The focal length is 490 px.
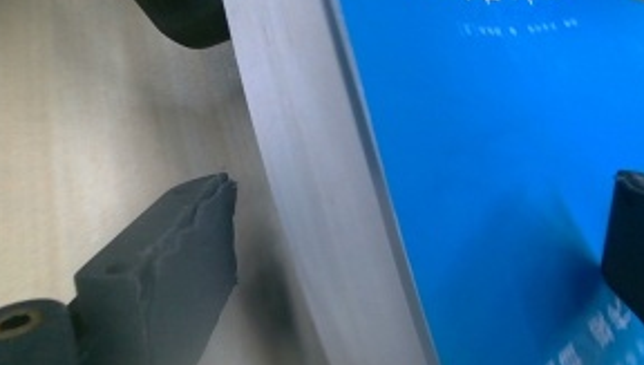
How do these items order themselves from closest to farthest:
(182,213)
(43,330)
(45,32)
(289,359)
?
(43,330) < (182,213) < (289,359) < (45,32)

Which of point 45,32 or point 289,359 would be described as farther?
point 45,32

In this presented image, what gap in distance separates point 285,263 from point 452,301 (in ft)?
0.173

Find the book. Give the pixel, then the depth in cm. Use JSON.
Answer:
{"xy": [526, 128], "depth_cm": 9.5}

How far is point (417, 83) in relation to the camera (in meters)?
0.082

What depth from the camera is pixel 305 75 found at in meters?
0.075

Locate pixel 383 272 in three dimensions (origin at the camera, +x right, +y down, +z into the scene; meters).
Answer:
(0.009, 0.013, 0.071)

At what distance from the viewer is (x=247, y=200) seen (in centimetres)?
12.4

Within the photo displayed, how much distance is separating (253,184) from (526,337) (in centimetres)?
7.4

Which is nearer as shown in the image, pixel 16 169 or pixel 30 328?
pixel 30 328

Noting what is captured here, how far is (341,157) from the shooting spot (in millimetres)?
72

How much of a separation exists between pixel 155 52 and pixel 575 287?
0.399ft

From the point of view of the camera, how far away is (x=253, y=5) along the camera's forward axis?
0.088 m

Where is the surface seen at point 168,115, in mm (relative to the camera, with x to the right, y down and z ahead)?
(-39, -18, 131)

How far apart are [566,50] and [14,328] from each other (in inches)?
4.97

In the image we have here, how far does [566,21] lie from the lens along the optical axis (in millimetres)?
127

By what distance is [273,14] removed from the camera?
0.278ft

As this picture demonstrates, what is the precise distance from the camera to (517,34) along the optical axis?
4.20 inches
